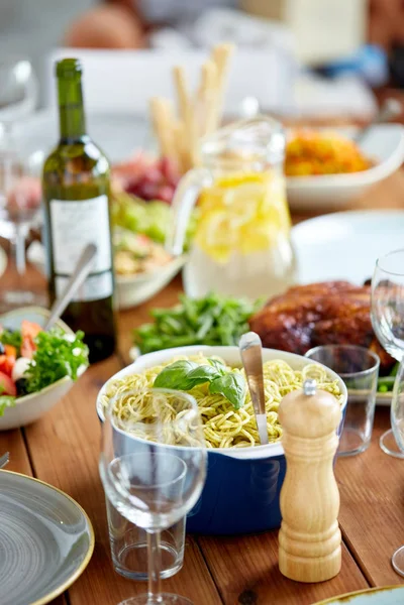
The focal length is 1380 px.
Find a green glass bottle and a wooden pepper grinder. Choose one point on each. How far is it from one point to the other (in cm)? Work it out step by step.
Green glass bottle: at (79, 216), depth ~ 142.1 cm
Wooden pepper grinder: at (309, 486), depth ~ 105.5 cm
Difference in the image plane ~ 31.1 cm
Depth difference = 142.1 - 105.5 = 36.6 cm
Straight-line distance = sqrt(difference in the image plane**2 + depth difference**2) = sqrt(31.1**2 + 36.6**2) = 48.0 cm
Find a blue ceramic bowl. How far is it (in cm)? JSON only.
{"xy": [234, 469], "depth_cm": 109.4}
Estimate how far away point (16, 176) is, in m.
1.634
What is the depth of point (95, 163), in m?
1.434
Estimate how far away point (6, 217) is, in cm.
163.1
